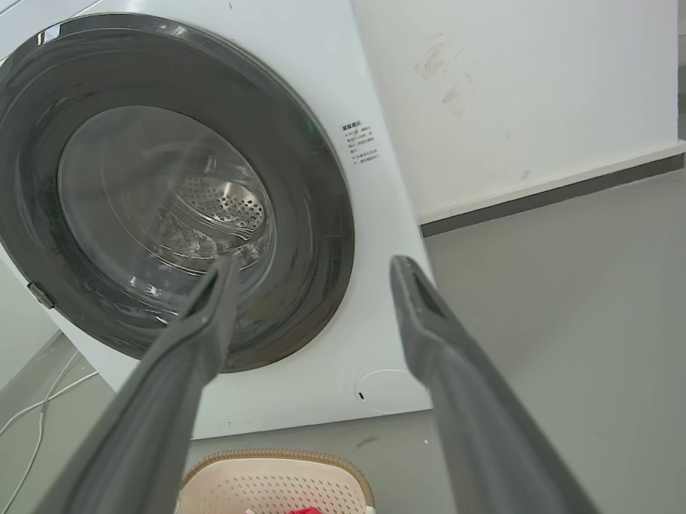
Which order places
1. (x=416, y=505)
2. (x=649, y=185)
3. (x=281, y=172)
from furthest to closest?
1. (x=649, y=185)
2. (x=416, y=505)
3. (x=281, y=172)

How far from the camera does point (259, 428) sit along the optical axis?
0.732 meters

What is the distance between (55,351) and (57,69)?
1.309 m

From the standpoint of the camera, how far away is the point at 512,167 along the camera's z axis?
41.51 inches

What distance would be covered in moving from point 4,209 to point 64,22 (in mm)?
271

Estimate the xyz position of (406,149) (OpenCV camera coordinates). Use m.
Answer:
(0.163, -0.284, 1.033)

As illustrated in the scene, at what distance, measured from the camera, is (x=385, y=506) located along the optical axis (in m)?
0.594

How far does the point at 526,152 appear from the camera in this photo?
103.1 centimetres

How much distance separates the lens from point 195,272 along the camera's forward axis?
59.9 cm

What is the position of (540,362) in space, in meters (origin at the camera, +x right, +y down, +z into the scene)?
(0.348, 0.189, 0.721)

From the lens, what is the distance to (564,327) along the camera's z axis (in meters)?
0.766

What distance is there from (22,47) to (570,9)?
3.368 ft

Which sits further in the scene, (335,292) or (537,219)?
(537,219)

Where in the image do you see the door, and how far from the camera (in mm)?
[19, 180], 445 mm

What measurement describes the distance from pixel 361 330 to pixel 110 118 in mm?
435

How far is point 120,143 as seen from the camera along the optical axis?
0.459 m

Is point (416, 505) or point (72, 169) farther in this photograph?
point (416, 505)

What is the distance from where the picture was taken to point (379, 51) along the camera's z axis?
2.984 ft
